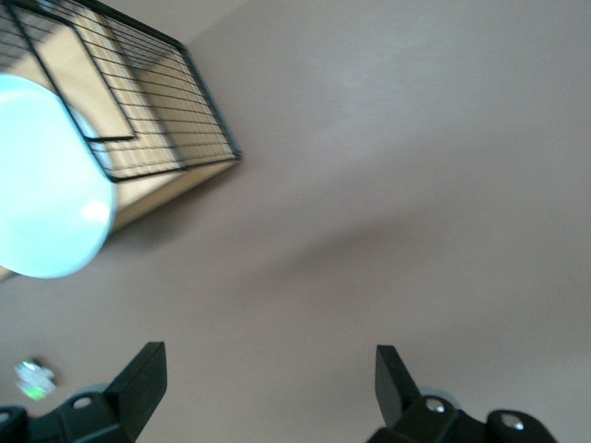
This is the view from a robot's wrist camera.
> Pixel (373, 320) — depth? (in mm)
Somewhere near 487 millimeters.
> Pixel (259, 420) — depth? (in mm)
Somewhere near 569 millimeters.
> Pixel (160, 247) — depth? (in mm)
Somewhere near 525 millimeters.
